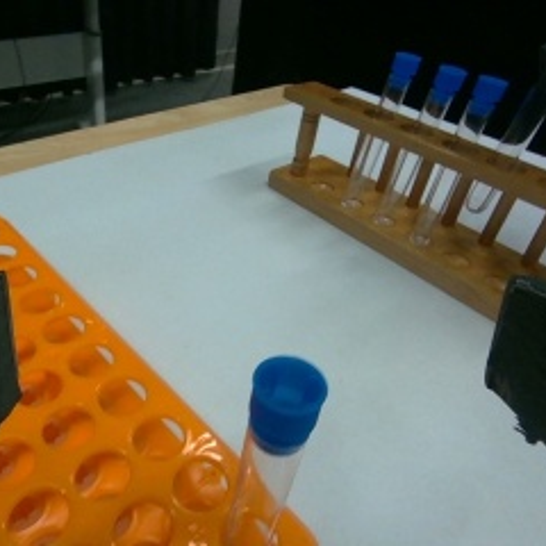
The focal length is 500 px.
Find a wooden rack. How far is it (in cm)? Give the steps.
Position in the image: (467, 265)
Endpoints: (424, 277), (475, 143)
Size in the image = √((475 − 424)² + (277 − 143)²) = 143 px
Real size ≈ 9.1 cm
Distance = focal length × real size ÷ size in the image = 500 × 9.1 ÷ 143 = 31.8 cm
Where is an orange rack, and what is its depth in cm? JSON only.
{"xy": [105, 467], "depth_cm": 16.9}
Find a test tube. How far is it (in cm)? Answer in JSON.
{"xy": [290, 390], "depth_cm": 10.7}
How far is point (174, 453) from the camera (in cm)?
17.2
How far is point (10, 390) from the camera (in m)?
0.09
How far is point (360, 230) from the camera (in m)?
0.37
